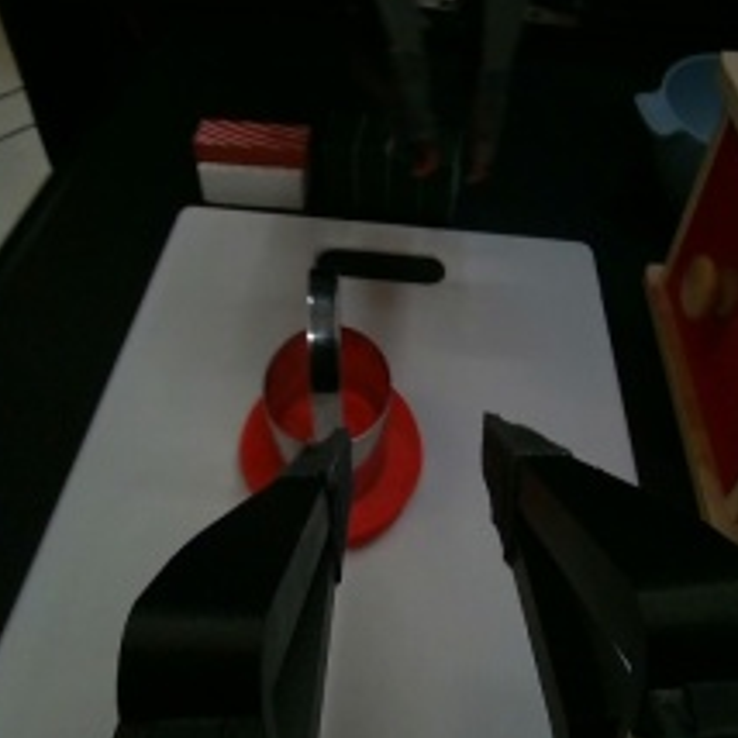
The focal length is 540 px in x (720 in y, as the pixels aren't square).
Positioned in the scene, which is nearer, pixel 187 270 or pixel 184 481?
pixel 184 481

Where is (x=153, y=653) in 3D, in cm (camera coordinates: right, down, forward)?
(-2.8, 2.8, 7.1)

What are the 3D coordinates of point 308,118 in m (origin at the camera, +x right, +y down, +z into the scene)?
(-0.051, -0.158, 0.459)

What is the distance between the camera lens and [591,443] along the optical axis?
0.270m

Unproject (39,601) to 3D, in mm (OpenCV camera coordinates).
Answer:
(-138, 73, 227)

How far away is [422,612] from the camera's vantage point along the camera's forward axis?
22.2cm

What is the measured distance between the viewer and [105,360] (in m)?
0.306

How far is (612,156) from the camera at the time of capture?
0.428 meters

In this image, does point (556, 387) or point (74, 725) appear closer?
point (74, 725)

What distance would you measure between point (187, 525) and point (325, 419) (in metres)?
0.078

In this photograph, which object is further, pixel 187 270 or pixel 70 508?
pixel 187 270

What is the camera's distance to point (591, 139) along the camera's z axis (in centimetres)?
44.4

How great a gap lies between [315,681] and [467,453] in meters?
0.173

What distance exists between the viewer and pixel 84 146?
0.439 meters

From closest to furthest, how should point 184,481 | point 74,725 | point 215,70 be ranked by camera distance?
point 74,725
point 184,481
point 215,70

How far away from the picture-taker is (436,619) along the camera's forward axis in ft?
0.724

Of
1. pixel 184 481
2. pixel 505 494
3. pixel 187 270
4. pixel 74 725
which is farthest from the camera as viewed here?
pixel 187 270

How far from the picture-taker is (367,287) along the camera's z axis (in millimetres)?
338

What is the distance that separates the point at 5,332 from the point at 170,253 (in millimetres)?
100

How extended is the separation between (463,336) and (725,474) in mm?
141

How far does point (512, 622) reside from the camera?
21.9 cm

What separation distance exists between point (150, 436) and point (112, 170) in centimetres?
21.6

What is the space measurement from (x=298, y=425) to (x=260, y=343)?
67mm
